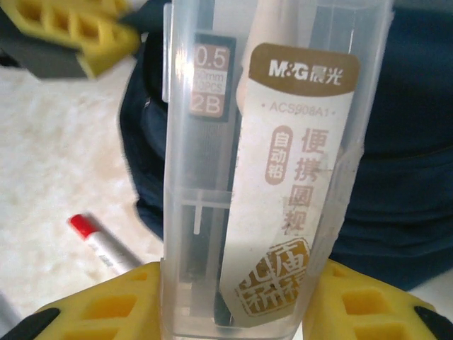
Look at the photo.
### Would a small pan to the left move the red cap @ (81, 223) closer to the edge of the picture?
no

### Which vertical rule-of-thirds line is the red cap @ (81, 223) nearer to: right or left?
left

